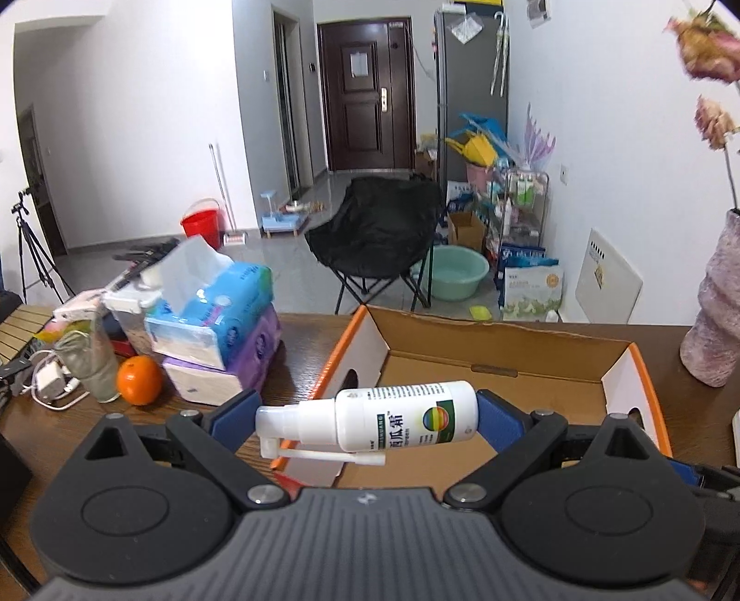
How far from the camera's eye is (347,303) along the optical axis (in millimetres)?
1858

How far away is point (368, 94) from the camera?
390.2 cm

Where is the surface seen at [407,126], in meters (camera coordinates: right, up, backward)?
(0.503, 2.383, -4.080)

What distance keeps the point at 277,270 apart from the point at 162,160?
59.73 inches

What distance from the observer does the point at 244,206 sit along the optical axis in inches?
102.39

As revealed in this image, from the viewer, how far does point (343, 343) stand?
35.4 centimetres

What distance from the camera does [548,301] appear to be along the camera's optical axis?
5.061ft

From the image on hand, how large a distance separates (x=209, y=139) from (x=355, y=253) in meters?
1.774

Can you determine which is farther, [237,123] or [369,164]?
[369,164]

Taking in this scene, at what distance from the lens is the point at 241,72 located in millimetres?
2060

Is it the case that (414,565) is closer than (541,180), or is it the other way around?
(414,565)

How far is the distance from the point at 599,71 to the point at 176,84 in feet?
9.181

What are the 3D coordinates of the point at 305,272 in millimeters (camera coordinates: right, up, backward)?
(-418, 232, -2254)

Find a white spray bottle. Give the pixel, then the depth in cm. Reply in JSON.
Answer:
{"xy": [398, 419], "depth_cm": 12.9}

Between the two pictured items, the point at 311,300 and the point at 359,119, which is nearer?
the point at 311,300

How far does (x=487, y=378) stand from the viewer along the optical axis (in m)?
0.396

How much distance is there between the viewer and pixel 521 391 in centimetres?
37.3

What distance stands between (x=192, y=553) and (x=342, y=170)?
4909 mm
